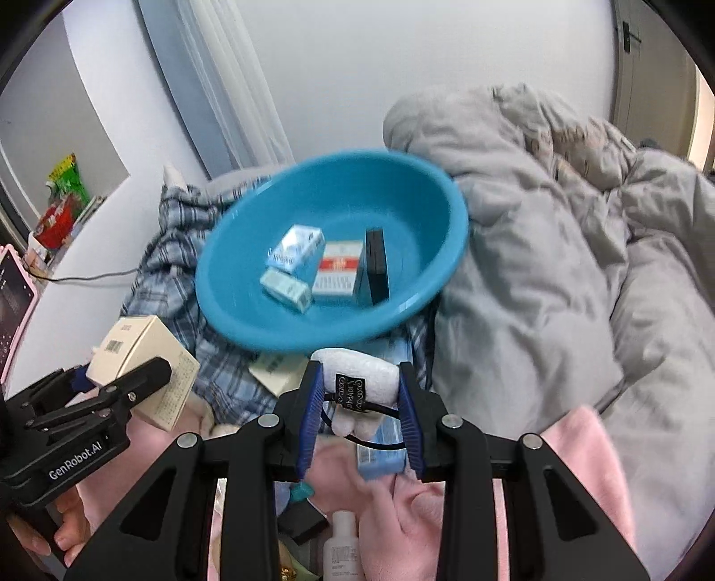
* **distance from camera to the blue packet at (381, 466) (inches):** 7.9
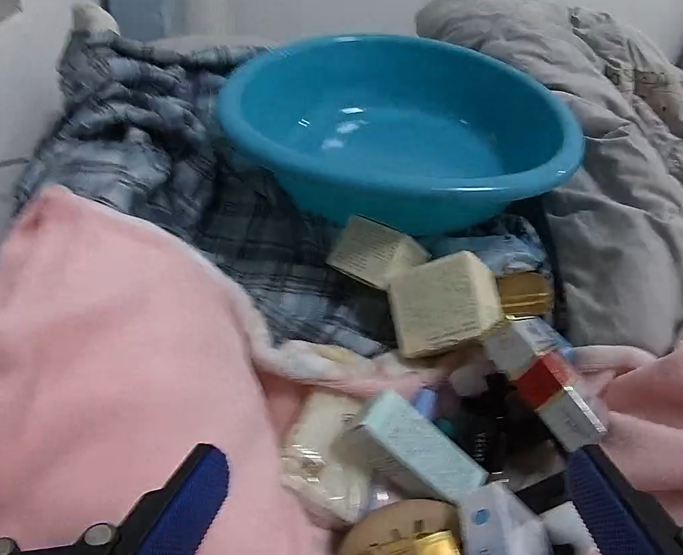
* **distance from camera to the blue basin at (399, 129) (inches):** 18.9
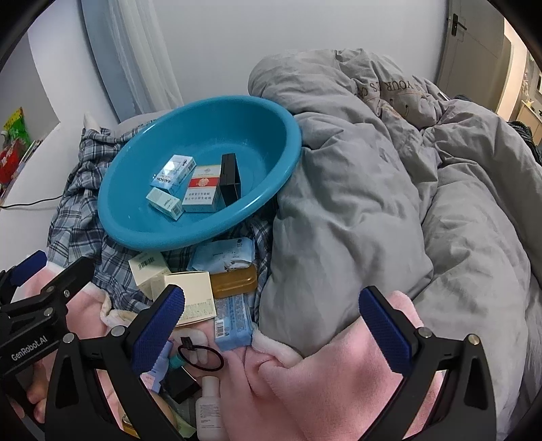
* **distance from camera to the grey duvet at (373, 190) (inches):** 7.7
